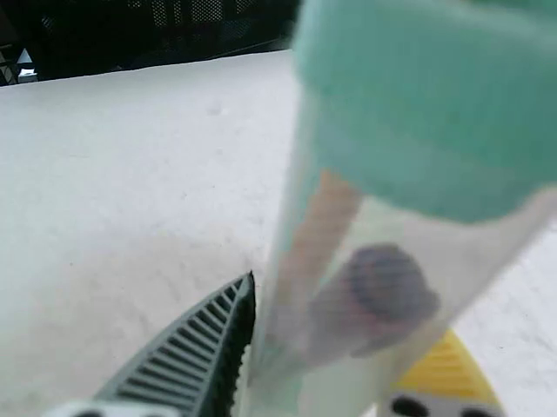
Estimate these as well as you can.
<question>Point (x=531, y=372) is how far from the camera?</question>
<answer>0.225 m.</answer>
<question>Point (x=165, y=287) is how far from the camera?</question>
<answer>0.250 m.</answer>
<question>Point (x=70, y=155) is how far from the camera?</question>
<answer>0.332 m.</answer>
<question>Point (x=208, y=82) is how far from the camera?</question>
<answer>0.420 m.</answer>
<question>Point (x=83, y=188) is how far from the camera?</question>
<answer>0.306 m.</answer>
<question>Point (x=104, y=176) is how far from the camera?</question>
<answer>0.316 m.</answer>
